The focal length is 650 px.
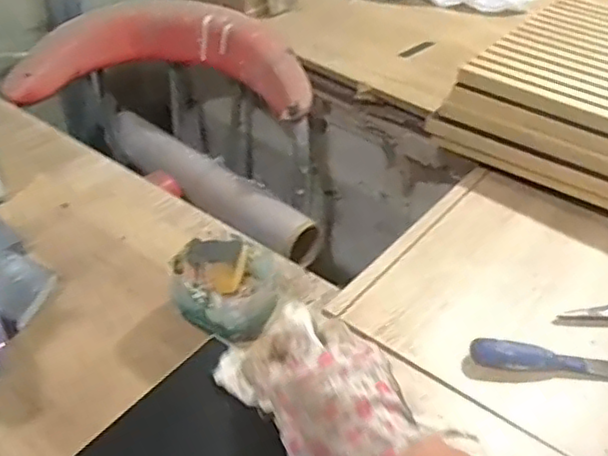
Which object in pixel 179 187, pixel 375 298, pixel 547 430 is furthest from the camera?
pixel 179 187

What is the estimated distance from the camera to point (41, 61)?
3.312 ft

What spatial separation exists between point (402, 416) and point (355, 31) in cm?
90.7

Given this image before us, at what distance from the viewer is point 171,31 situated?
111.3cm

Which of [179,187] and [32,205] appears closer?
[32,205]

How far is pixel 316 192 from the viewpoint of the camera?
4.096ft

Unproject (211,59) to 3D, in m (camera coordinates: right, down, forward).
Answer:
(-0.161, -0.294, 1.132)

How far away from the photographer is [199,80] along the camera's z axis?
1316 mm

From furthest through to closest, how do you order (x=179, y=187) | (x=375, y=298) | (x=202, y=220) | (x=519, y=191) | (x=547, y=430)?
(x=179, y=187)
(x=519, y=191)
(x=202, y=220)
(x=375, y=298)
(x=547, y=430)

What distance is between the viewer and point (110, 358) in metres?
0.610

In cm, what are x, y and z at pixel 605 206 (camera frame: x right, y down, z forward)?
(39.9, -2.8, 84.2)

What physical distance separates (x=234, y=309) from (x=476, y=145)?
1.553 feet

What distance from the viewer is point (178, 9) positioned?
1.113 meters

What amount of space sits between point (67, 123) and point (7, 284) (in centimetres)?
69.2

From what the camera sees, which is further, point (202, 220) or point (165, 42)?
point (165, 42)

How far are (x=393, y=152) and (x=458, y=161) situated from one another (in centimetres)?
11.5

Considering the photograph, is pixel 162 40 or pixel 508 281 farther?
pixel 162 40

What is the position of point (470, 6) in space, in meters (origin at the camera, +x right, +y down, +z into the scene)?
(0.339, -0.451, 1.303)

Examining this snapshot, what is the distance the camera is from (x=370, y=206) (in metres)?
1.164

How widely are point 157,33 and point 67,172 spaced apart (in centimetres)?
39.2

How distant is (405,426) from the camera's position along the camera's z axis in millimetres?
406

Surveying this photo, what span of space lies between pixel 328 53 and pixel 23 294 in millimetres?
697

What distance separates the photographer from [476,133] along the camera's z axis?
896 mm
